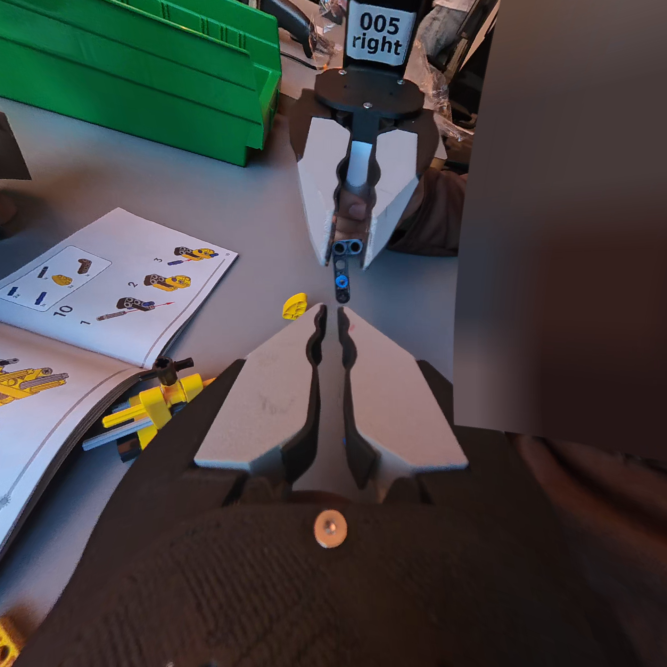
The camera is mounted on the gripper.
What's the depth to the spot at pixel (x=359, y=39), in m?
about 0.180 meters
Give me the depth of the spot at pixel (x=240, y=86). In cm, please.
about 25.7 centimeters
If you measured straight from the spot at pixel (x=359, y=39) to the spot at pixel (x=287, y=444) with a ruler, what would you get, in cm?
about 24.5 centimeters
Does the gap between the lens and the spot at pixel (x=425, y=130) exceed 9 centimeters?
yes
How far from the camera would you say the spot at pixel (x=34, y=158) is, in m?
about 0.235 meters
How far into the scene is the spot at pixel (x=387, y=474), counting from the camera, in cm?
about 6.8 centimeters
